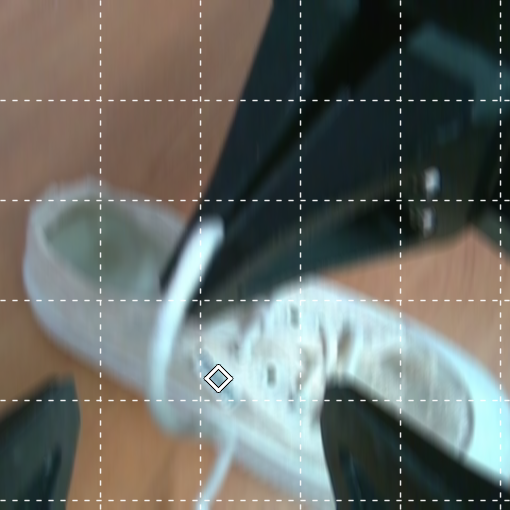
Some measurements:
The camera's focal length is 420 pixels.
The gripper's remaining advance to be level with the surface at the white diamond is 6.4 centimetres.
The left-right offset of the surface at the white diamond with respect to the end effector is 0.7 centimetres right.
